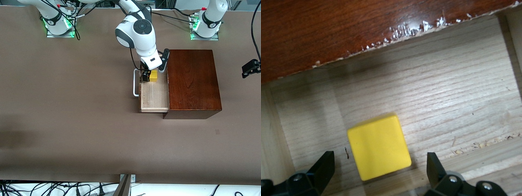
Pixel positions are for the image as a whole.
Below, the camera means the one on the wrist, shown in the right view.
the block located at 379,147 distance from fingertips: 2.5 centimetres
